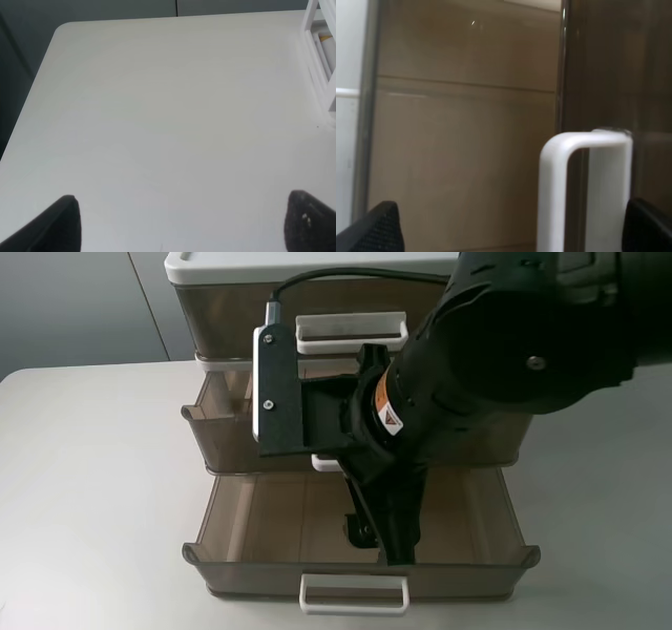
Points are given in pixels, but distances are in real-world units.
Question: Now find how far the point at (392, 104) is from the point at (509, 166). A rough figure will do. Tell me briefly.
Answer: Looks like 10cm.

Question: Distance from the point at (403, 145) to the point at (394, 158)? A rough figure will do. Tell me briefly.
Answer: Roughly 1cm.

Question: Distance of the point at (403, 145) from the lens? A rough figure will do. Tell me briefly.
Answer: It's 23cm away.

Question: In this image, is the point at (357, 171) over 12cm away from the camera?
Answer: Yep.

